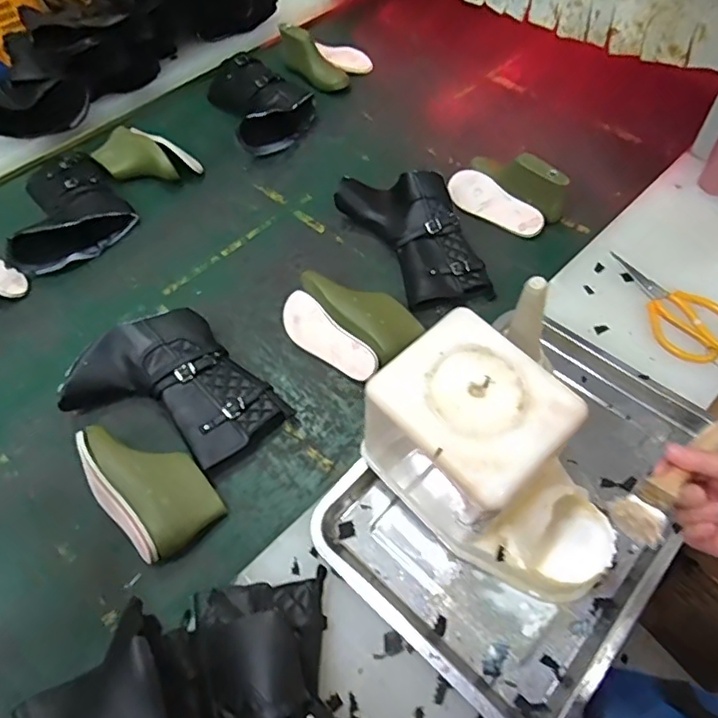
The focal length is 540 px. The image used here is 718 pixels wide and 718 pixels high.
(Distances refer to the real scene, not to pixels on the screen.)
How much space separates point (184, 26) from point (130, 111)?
0.21 meters

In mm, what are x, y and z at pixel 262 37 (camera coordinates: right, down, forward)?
(-196, -654, 1112)

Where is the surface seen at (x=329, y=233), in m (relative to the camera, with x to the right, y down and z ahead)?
(-0.046, -0.200, 0.869)

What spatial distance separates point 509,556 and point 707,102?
0.78 meters

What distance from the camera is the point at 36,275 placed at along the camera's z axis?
86.0 cm

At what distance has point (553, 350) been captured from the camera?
2.173 ft

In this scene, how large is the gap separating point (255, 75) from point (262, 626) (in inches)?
38.17

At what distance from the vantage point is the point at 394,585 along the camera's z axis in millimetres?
536

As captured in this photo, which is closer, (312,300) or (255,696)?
(255,696)

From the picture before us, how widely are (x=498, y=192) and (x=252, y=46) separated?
0.63m

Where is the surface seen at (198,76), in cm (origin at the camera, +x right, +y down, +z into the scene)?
(-31.8, -56.2, 109.2)

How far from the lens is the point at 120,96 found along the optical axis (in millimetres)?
1044

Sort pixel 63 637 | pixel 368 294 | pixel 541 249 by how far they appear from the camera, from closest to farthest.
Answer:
pixel 63 637 < pixel 368 294 < pixel 541 249

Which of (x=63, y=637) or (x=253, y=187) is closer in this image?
(x=63, y=637)

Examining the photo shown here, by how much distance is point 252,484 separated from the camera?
2.133ft

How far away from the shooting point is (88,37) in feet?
3.42

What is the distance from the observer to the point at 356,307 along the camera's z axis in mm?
723

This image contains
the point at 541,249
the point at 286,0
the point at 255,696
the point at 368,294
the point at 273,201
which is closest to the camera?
the point at 255,696

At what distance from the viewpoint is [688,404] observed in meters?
0.59

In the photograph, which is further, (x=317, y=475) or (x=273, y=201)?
(x=273, y=201)

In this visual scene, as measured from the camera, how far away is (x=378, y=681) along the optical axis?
493 millimetres

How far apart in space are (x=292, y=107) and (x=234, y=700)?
0.91 m

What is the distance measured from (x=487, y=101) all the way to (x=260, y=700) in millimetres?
1034
